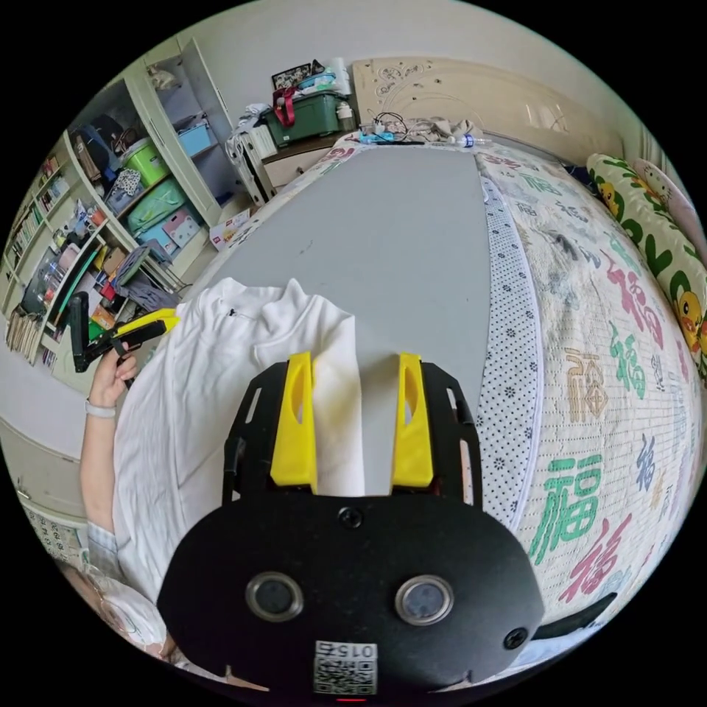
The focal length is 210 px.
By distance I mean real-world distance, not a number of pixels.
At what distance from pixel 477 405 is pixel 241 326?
0.886 ft

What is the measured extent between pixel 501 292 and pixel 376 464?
0.232 meters

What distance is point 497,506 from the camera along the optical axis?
122 millimetres

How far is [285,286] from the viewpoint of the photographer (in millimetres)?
271

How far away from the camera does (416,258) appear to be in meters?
0.248

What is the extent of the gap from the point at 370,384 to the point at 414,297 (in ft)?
0.365

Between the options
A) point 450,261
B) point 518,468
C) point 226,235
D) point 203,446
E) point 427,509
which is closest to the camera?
point 427,509

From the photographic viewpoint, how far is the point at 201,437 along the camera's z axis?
7.32 inches

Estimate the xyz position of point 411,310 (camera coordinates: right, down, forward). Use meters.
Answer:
(0.060, -0.053, 0.213)

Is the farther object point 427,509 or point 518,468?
point 518,468

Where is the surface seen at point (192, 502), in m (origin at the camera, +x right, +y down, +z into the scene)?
(-0.177, 0.155, 0.153)

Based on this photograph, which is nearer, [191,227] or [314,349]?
[314,349]

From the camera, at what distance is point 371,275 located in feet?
0.808

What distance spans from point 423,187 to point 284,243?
326 mm

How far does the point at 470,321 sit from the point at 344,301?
0.141m

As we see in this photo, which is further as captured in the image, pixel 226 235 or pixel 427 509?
pixel 226 235

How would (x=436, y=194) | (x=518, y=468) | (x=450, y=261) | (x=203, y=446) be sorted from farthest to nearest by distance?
(x=436, y=194) > (x=450, y=261) > (x=203, y=446) > (x=518, y=468)

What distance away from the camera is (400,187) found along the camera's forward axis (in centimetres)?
36.4

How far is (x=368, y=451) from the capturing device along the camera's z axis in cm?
16.2

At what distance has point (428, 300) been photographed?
8.48 inches

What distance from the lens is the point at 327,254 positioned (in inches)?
11.17

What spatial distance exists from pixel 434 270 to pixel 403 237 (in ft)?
0.275

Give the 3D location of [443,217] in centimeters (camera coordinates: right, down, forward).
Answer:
(14.9, -23.8, 28.4)
